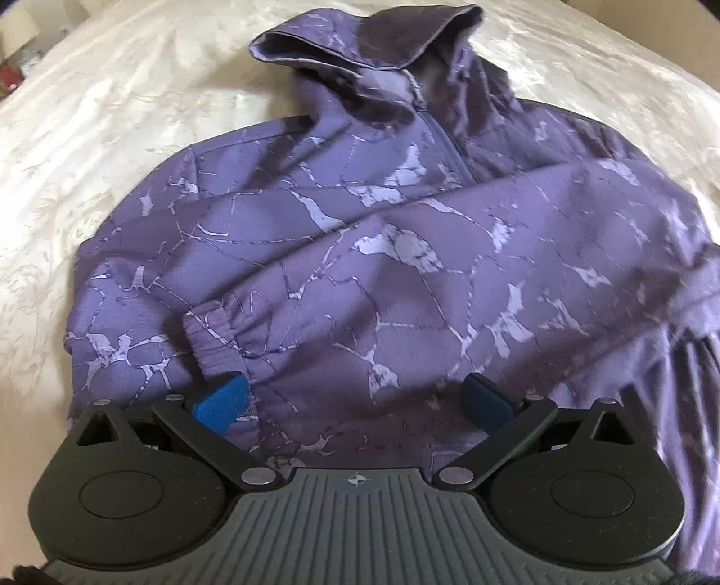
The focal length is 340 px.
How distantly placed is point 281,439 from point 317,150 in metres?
0.162

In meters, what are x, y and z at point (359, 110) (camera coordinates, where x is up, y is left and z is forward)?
(0.135, -0.001, 0.215)

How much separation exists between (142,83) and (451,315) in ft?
1.351

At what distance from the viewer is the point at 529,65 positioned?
28.9 centimetres

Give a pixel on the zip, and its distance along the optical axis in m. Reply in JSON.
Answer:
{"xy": [443, 144], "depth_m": 0.209}

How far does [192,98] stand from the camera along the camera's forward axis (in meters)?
0.244

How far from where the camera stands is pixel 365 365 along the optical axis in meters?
0.140

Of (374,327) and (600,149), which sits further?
(600,149)

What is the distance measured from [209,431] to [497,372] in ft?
0.411

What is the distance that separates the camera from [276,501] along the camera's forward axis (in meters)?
0.053

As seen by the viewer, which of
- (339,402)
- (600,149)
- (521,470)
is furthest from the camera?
(600,149)

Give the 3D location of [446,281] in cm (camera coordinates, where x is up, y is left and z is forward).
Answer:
(0.8, -4.1, 15.4)

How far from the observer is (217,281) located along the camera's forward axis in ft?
0.496

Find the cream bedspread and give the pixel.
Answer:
[90,134]

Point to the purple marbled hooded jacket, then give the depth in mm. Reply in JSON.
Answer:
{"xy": [360, 269], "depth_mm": 154}

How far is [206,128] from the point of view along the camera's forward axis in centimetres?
22.0

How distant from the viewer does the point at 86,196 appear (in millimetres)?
188

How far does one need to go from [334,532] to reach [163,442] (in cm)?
6.2

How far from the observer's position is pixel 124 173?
0.199 m

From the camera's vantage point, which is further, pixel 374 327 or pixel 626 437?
pixel 374 327

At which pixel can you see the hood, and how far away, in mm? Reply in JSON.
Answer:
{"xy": [369, 40], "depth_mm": 287}

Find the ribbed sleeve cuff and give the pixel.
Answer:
(216, 338)
